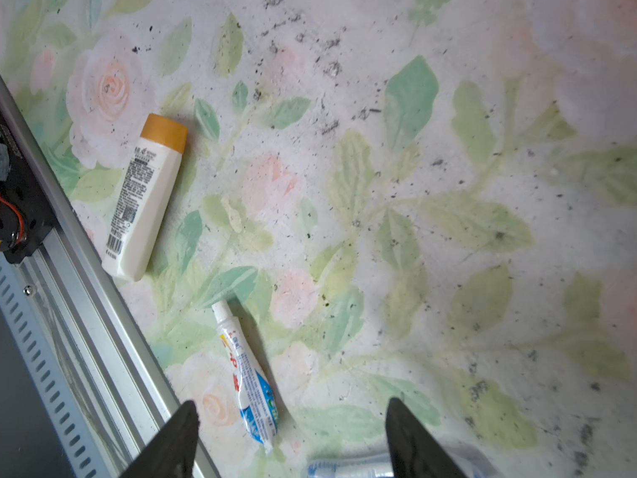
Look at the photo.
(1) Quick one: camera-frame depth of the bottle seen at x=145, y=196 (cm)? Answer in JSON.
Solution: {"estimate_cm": 19.7}
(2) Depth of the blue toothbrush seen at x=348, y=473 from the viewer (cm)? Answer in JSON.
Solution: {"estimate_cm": 17.5}
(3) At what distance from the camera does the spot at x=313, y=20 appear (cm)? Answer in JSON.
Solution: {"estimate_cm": 20.1}
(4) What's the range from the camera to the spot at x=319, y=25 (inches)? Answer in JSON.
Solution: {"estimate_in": 7.9}
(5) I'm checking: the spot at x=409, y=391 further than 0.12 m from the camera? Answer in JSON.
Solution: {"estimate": true}
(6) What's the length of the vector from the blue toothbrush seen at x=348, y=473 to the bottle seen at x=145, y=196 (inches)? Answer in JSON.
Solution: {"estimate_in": 8.8}
